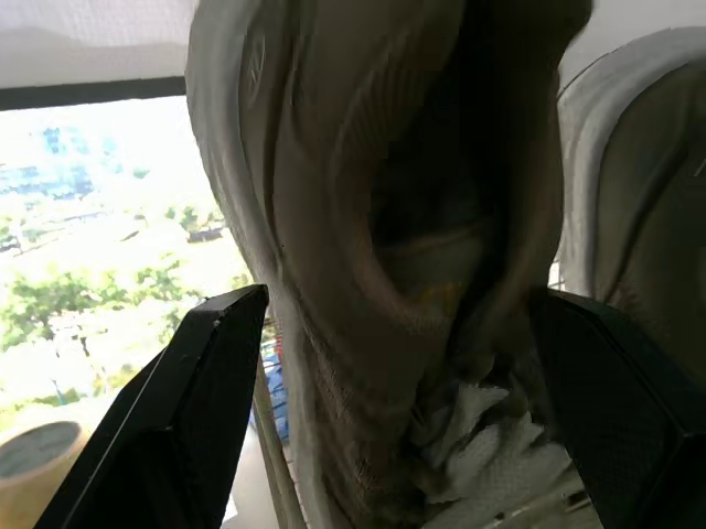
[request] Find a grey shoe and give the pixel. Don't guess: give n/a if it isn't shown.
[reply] <332, 220>
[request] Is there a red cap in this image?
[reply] no
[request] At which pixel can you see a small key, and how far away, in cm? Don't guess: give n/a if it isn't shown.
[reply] n/a
